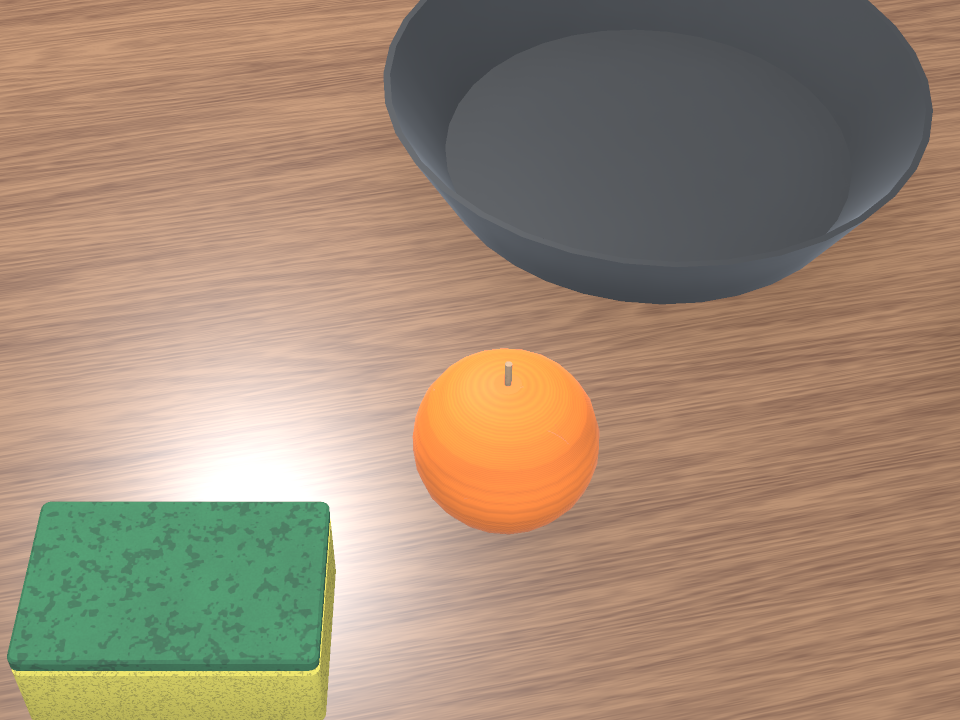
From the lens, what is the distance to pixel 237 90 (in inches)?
29.01

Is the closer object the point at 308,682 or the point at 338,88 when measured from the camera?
the point at 308,682

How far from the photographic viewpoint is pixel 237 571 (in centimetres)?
50.2

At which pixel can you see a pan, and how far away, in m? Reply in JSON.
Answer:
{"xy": [659, 133], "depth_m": 0.712}

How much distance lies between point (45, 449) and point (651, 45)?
35.9 centimetres

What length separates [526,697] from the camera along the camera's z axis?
20.31 inches

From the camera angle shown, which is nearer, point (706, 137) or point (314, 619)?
point (314, 619)

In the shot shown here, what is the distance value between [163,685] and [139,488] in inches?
4.15

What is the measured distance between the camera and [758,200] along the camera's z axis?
0.681 meters

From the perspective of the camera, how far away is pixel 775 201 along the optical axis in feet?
2.232

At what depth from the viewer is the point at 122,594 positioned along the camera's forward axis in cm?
49.5

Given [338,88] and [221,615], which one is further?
[338,88]

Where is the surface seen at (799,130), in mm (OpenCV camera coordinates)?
(149, -107, 714)

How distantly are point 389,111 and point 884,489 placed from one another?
259 mm

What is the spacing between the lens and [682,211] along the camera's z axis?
67.5 centimetres

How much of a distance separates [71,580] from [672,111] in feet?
1.211

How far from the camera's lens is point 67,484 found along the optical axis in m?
0.575

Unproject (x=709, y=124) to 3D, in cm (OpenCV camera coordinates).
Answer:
(10.8, -11.0, 71.6)
